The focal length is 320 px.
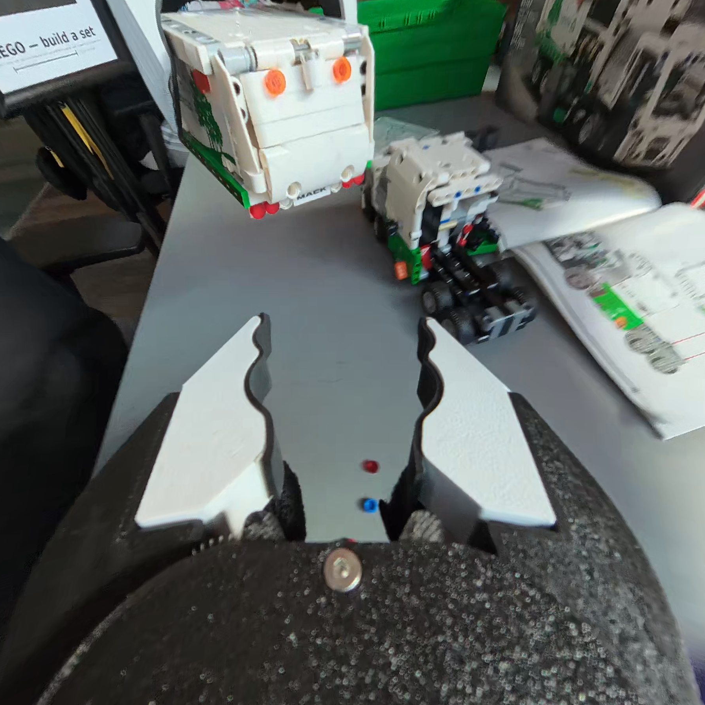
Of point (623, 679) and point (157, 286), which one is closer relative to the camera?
point (623, 679)

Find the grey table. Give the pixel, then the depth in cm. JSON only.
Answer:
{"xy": [297, 284], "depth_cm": 31.2}

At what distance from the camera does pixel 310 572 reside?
0.162 feet

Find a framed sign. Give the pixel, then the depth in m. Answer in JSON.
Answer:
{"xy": [39, 34], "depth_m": 0.437}

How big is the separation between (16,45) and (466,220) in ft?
2.138

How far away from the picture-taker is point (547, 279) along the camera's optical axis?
10.62 inches

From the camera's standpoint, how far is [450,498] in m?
0.067

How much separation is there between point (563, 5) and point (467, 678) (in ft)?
1.998

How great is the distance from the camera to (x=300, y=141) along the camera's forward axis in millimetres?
139

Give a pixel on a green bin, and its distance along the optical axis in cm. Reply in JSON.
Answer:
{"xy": [427, 46], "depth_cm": 47.5}

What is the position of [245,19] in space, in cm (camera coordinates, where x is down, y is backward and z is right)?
(-15.4, -14.4, -4.9)

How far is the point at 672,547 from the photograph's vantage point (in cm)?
17.6

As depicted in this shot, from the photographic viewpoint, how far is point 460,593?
0.155ft

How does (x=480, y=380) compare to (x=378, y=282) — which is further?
(x=378, y=282)

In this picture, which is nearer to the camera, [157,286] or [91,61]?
[157,286]

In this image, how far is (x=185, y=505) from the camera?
0.204 feet

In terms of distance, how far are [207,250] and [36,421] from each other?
22.1 centimetres

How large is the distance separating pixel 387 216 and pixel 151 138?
1044 mm

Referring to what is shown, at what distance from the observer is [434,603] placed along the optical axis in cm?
4.6

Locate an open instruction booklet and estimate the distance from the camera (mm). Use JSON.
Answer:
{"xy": [623, 291], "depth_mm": 264}

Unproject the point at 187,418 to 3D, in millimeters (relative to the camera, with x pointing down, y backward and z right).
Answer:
(17, -81, -43)
